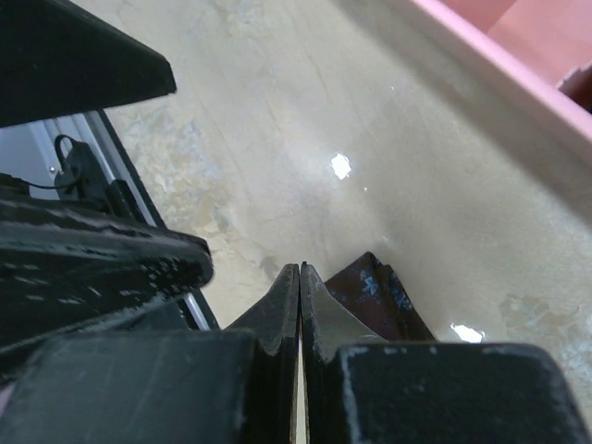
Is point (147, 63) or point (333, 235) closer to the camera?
point (147, 63)

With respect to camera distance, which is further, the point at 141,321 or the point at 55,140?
the point at 55,140

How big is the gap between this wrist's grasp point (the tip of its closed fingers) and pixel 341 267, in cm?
9.1

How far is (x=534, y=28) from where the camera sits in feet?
0.577

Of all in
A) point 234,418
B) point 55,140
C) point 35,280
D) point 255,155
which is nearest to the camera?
point 234,418

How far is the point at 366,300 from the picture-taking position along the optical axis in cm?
18.3

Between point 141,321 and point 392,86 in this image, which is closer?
point 392,86

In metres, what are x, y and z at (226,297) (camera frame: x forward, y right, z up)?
(0.289, -0.061, -0.055)

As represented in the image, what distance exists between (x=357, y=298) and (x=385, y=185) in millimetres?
73

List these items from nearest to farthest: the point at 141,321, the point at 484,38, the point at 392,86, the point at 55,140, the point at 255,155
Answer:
1. the point at 484,38
2. the point at 392,86
3. the point at 255,155
4. the point at 141,321
5. the point at 55,140

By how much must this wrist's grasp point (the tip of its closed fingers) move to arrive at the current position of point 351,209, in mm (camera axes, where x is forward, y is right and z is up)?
(81, 32, 29)

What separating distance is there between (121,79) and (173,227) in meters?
0.210

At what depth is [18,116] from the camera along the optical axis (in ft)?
0.395

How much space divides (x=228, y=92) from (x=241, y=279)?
0.479 ft

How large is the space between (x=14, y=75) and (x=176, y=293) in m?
0.094

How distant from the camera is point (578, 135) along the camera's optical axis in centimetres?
10.4

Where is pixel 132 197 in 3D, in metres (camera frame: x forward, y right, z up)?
(0.349, -0.165, 0.029)

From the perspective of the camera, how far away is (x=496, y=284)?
189 mm

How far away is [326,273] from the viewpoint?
0.793 ft

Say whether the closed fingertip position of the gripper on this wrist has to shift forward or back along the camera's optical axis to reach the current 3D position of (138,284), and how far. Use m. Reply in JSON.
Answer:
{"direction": "back", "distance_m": 0.079}

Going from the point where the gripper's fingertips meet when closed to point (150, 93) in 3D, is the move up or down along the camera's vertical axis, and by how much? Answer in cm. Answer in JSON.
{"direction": "up", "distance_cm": 6.6}

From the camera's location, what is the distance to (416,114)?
8.22 inches

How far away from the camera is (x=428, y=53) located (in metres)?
0.204

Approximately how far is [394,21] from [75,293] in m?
0.222

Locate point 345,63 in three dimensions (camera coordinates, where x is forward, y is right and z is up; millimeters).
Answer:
(231, 27, 105)

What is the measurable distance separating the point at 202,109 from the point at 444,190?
204 mm

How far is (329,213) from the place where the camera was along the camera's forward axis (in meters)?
0.239
